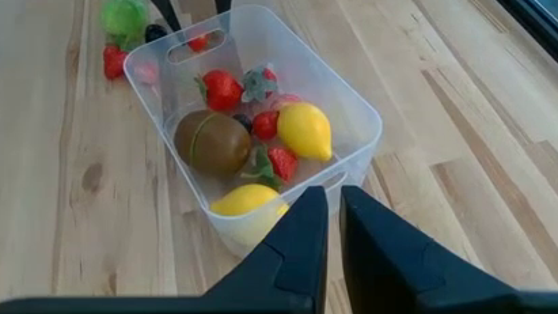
- Would a right-to-left scan of this photo reach the brown oval toy at (212, 139) before the yellow lemon at (303, 121)?
- No
- If the image were mirrored left-to-right, which side would the yellow lemon at (303, 121) be on relative to the brown oval toy at (212, 139), left or right?
- Left
